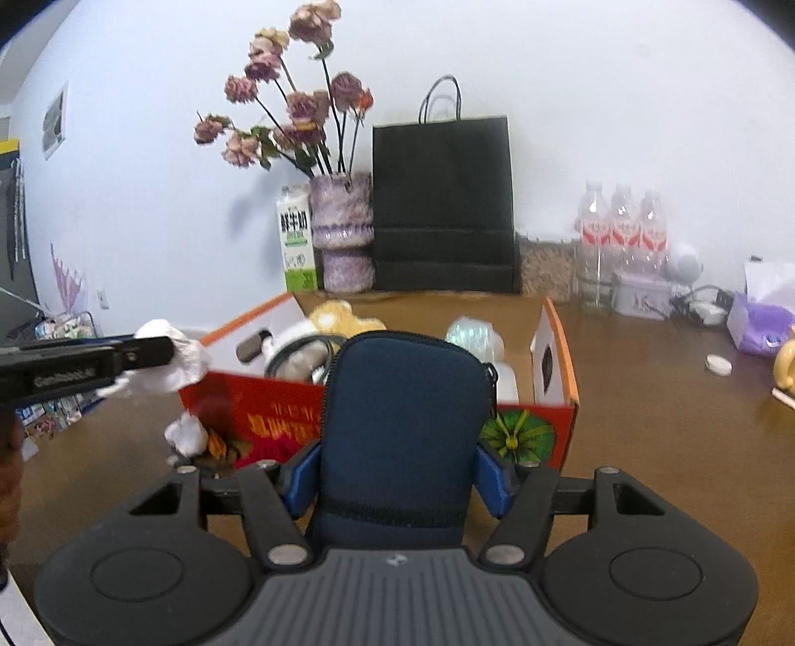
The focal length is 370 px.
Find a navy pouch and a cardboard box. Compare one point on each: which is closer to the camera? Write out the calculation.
Navy pouch: pixel (407, 402), depth ~ 11.5 cm
Cardboard box: pixel (277, 416), depth ~ 26.8 cm
Comparison: 11.5 < 26.8
Answer: navy pouch
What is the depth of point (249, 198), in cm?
83.5
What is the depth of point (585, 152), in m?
0.563
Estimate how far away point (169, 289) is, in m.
1.070
